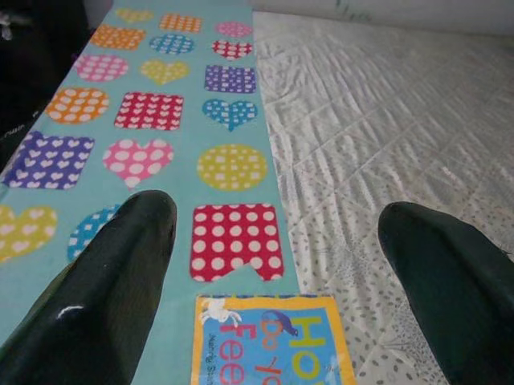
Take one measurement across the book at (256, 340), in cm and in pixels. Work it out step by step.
Actual size ≈ 18.0 cm
Edge pixels: (193, 340), (344, 340)
Size in the image = 344 - 193 = 151 px
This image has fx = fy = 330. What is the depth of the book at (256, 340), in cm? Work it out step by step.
Distance from the camera = focal length × actual size / size in the image = 330 × 18.0 / 151 = 39.3 cm
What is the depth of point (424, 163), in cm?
69.3
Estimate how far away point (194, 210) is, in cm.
52.7
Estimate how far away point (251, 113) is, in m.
0.745
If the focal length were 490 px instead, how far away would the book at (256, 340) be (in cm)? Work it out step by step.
Distance from the camera = focal length × actual size / size in the image = 490 × 18.0 / 151 = 58.4 cm
